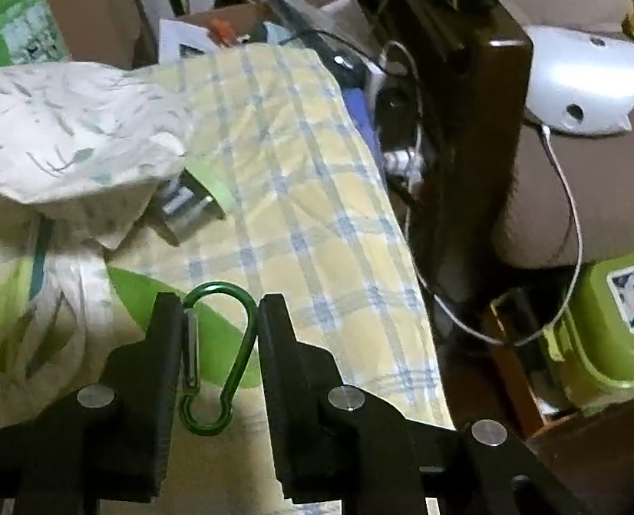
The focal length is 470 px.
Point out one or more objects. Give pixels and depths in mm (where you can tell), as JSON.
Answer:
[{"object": "green carabiner", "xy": [222, 288]}, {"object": "bag", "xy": [45, 136], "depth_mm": 155}]

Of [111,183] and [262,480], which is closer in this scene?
[111,183]

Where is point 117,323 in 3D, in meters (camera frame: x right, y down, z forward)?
(-0.106, 0.038, 0.237)

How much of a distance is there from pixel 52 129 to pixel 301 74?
0.25 metres

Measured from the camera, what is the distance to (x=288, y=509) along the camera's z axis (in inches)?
7.04

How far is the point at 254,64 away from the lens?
37.8cm

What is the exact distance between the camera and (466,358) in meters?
0.83

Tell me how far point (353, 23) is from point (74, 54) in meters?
0.47

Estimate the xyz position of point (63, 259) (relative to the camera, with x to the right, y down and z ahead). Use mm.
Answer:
(-156, 5, 263)

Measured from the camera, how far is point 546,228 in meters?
0.52

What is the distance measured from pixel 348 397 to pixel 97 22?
2.489 ft

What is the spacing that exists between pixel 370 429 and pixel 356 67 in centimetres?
58.7

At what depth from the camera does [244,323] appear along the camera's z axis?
235 mm

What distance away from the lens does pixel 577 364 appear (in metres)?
0.58

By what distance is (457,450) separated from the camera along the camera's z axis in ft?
0.26

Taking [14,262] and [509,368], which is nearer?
[14,262]

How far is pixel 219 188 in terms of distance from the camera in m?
0.26

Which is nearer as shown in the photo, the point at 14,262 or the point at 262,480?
the point at 262,480
